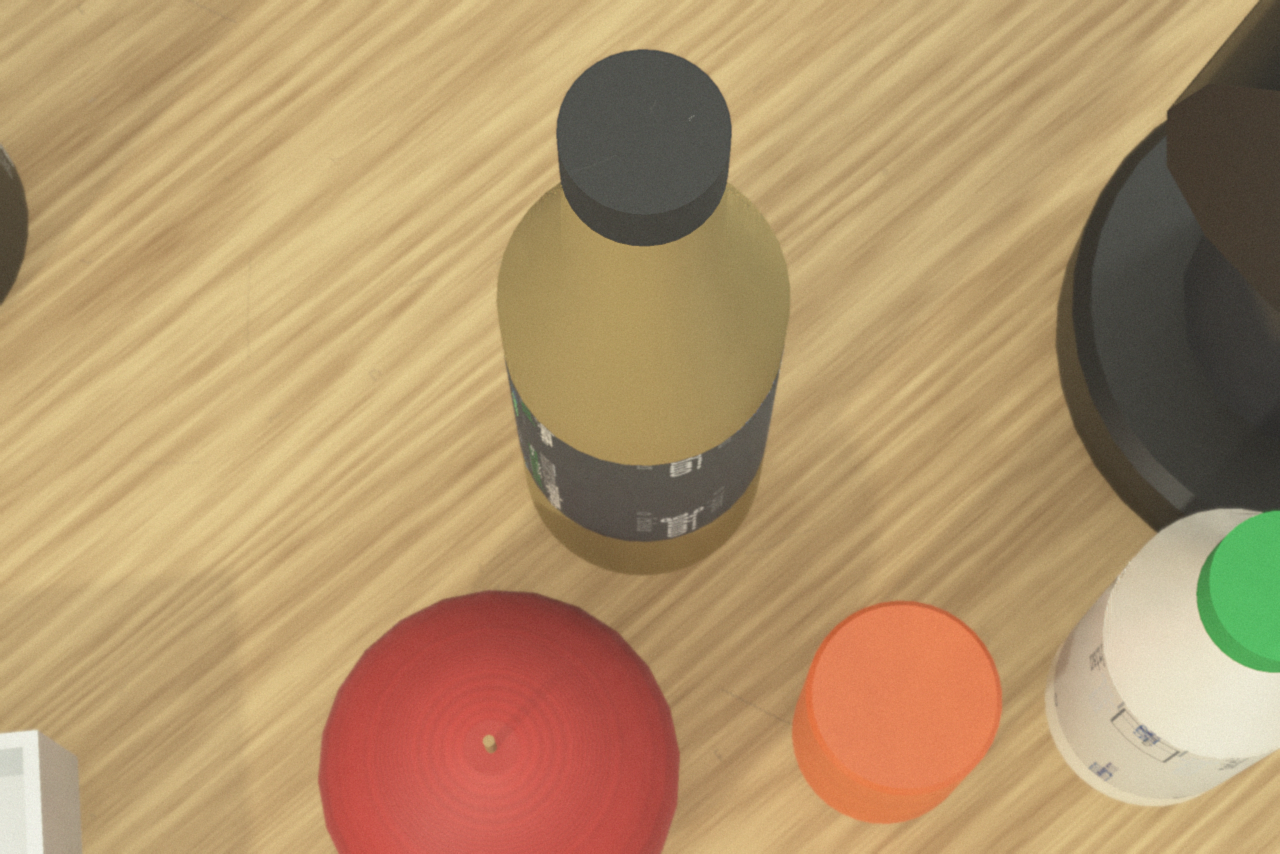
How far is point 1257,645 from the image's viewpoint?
520mm

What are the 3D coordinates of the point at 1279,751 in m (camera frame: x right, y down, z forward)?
(0.157, 0.080, 0.662)

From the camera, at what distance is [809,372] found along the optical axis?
687mm

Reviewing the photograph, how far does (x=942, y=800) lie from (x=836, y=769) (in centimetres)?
5.3

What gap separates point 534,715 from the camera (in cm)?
58.8

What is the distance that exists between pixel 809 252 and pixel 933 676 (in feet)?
0.45

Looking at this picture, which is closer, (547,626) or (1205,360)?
(547,626)

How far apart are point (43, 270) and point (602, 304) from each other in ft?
0.78

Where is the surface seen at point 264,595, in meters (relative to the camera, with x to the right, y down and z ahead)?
(-0.094, 0.042, 0.672)

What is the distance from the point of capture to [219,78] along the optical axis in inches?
27.84

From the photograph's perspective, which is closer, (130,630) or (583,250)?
(583,250)

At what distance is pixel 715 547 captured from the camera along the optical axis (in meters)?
0.67

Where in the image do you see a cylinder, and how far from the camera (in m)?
[895,711], 0.604 m

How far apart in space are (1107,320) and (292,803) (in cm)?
23.1

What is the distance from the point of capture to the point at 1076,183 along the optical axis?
0.70m

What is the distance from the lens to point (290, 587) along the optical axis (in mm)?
673

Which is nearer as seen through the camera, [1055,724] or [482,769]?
[482,769]

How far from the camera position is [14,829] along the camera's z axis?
654mm
